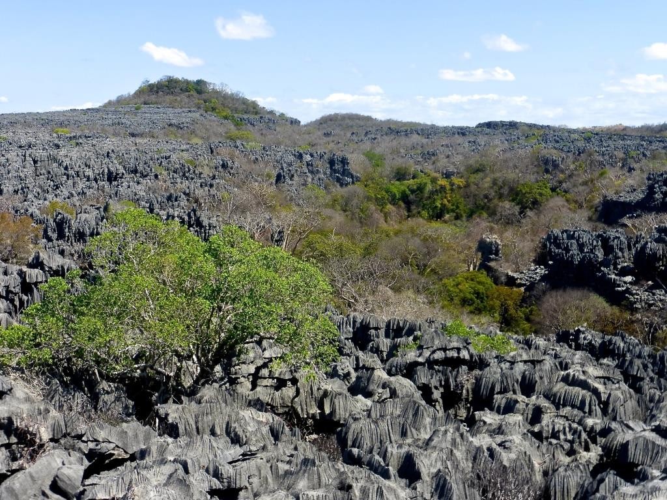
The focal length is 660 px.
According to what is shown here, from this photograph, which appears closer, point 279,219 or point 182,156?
point 279,219

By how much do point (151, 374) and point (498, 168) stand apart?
53.9m

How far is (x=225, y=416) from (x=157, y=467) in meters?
2.88

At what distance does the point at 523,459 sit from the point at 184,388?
7.57 metres

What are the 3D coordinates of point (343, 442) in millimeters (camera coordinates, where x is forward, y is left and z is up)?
(11430, -176, -3353)

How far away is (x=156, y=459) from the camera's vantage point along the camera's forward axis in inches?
370

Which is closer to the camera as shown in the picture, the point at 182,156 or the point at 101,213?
the point at 101,213

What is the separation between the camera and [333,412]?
1360cm

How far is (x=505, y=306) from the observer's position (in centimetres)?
3103

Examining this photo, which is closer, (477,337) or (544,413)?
(544,413)

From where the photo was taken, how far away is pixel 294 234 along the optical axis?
4266 cm

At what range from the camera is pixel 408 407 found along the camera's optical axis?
12242mm

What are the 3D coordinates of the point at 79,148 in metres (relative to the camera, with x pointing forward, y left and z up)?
(65.00, 25.20, 10.10)

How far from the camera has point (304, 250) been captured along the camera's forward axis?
3594 cm

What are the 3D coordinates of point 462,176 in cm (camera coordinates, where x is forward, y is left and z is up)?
(6419, -1265, 717)

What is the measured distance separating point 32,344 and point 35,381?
2.77 feet

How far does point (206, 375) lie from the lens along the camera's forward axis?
15125 mm

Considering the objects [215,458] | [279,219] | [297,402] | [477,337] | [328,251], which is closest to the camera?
[215,458]

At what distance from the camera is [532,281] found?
112 ft

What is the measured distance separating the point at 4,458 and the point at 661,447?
376 inches

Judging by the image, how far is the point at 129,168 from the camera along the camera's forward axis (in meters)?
56.0

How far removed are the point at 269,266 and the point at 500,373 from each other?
19.4ft

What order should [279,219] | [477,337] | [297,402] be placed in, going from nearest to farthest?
[297,402] → [477,337] → [279,219]
